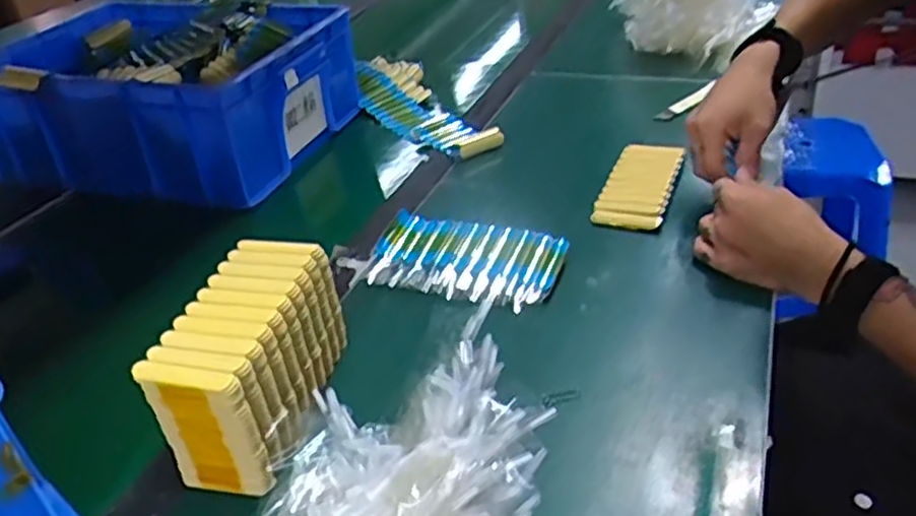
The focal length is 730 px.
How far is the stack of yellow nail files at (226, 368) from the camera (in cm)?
50.5
